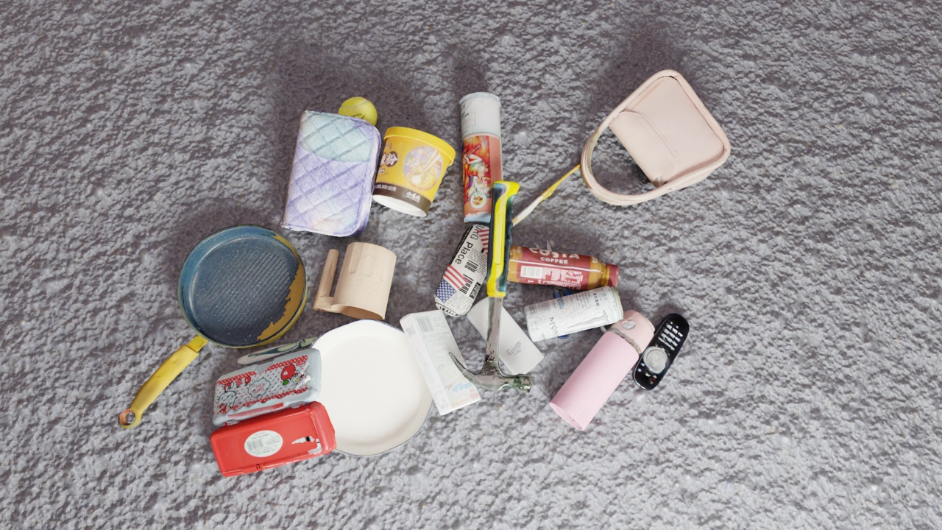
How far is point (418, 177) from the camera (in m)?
1.037
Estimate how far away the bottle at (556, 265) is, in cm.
107.7
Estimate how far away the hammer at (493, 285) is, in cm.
103.1
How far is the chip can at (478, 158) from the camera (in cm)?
112.7
